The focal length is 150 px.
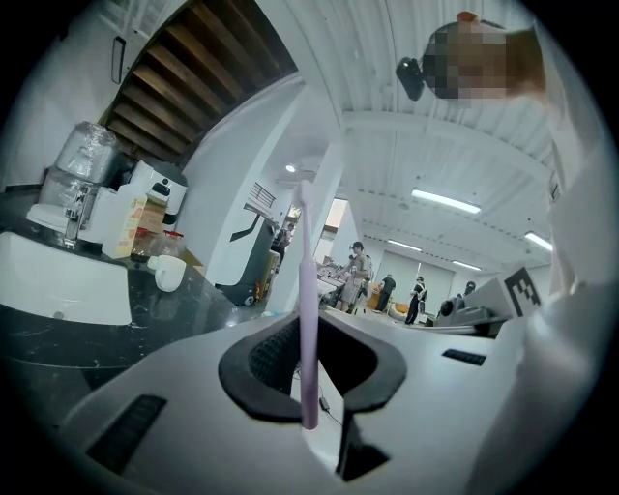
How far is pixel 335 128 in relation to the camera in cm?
149.2

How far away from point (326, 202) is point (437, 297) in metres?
5.493

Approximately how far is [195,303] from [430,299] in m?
6.213

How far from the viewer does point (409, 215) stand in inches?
125.39

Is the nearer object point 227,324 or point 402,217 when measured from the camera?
point 227,324

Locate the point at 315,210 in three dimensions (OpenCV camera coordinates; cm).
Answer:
(7.8, -38.7, 161.1)

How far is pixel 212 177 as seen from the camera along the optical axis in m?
1.092

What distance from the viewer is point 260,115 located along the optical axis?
108.9cm

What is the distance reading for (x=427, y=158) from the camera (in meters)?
1.540

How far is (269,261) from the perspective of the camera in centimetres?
175.7

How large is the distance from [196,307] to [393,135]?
2432 mm

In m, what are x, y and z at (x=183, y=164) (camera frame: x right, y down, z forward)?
(-1.817, -1.158, 1.566)

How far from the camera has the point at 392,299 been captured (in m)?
4.423

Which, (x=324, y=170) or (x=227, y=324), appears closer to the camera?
(x=227, y=324)

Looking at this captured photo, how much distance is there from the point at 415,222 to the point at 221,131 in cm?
450.0

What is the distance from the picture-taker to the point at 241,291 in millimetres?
1400

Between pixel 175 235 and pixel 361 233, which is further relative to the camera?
pixel 361 233
